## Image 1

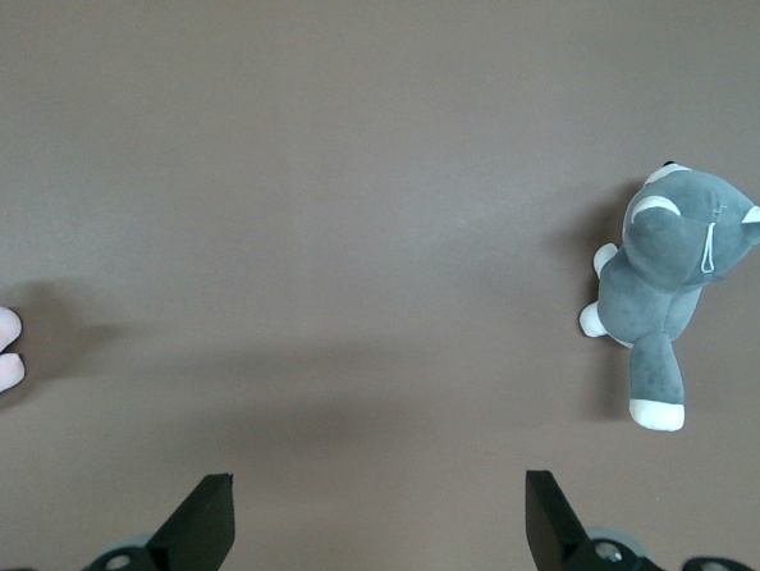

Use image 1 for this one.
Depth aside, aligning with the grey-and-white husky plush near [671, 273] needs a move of 0.263 metres to the right and 0.048 metres up.
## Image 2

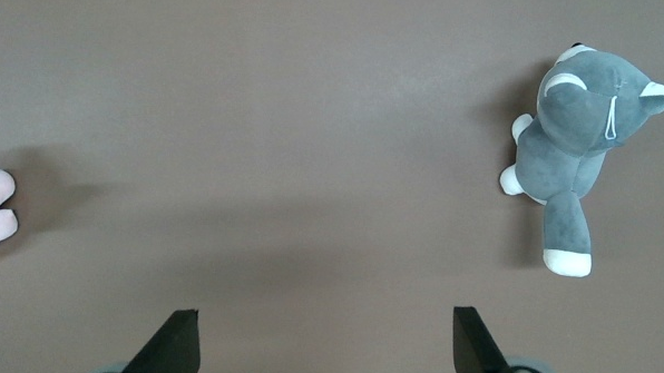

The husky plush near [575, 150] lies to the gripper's right.
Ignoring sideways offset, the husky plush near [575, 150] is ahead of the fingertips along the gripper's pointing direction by 0.329 metres.
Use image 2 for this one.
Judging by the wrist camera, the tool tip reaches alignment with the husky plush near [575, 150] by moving up.
